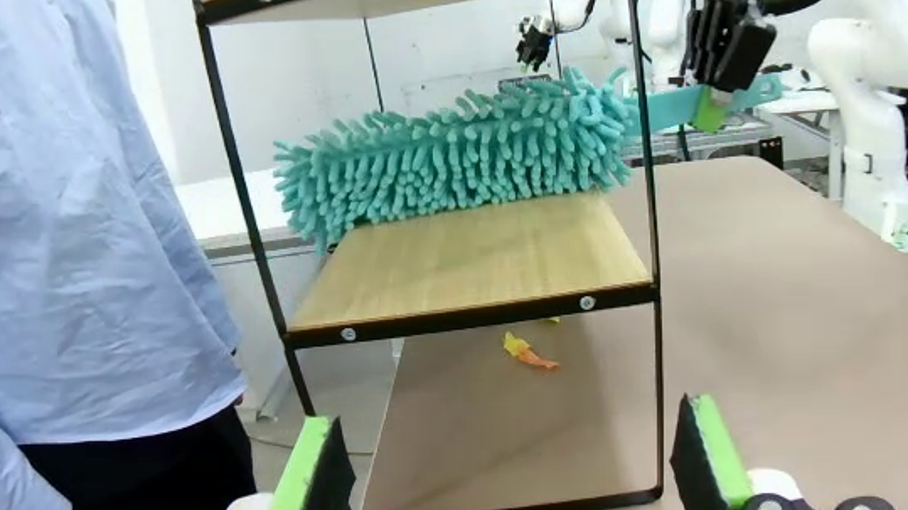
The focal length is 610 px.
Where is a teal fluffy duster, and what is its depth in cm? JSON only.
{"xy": [541, 137], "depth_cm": 42.9}
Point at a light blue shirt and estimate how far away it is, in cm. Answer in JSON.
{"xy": [78, 325], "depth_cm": 39.8}
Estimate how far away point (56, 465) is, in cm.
38.9
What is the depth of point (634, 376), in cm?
50.3
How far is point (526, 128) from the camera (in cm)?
42.6
